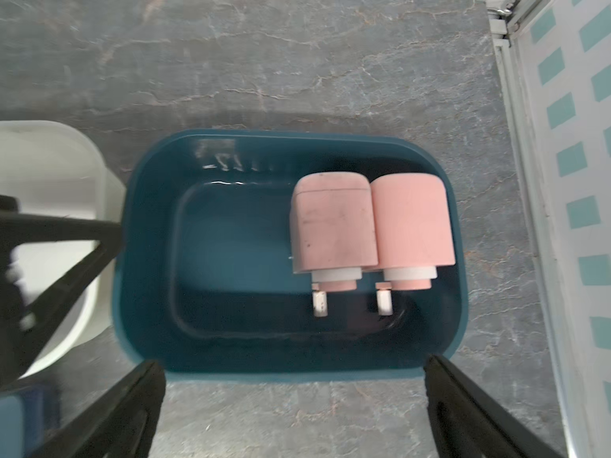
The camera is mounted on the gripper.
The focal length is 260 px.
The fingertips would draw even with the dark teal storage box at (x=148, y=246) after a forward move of 13.1 centimeters.
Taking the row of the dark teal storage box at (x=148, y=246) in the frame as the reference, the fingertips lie below it.
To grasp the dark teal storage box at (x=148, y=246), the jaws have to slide left.
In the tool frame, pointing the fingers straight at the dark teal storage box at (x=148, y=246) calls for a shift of 12.2 centimeters to the left and 2.4 centimeters down.
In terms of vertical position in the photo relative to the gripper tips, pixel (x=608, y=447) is further down.
